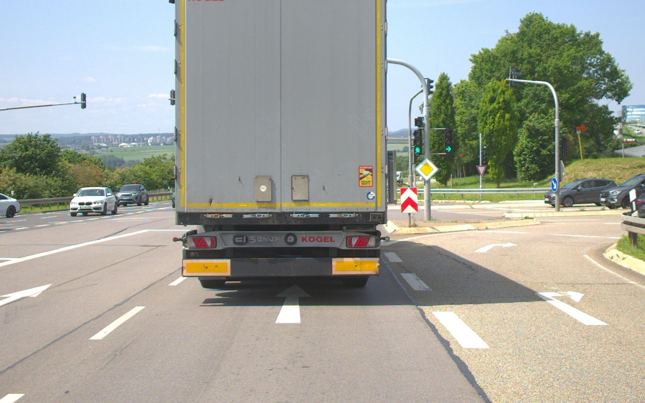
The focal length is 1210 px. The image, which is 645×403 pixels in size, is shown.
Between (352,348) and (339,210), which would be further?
(339,210)

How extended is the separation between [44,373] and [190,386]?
1.43m

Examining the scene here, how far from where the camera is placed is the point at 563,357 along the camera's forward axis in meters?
10.8

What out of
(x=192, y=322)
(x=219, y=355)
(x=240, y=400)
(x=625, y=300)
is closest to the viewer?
(x=240, y=400)

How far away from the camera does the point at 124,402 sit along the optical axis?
8.52 metres

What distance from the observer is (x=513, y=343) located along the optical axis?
11585 mm

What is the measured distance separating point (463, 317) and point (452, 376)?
428 centimetres

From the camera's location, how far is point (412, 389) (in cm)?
898

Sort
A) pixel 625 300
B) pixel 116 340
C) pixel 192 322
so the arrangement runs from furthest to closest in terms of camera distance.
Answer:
1. pixel 625 300
2. pixel 192 322
3. pixel 116 340

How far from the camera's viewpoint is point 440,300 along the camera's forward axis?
51.7 ft

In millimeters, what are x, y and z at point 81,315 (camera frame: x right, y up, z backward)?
(-2738, -1287, -13817)

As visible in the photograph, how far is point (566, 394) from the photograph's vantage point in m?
8.89

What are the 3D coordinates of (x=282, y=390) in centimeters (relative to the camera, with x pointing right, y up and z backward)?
(-30, -139, -899)

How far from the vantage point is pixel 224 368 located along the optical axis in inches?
391

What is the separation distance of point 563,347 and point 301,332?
262cm

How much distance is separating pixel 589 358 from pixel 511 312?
367 centimetres

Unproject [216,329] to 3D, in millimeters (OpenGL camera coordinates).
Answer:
(-1103, -1333, -12698)

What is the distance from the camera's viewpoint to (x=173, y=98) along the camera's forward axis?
13.9 meters

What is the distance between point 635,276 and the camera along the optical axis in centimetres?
1994

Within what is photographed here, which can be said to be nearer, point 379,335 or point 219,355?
point 219,355

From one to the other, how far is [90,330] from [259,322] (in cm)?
191

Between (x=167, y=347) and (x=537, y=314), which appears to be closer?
(x=167, y=347)

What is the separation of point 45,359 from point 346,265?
4592 mm
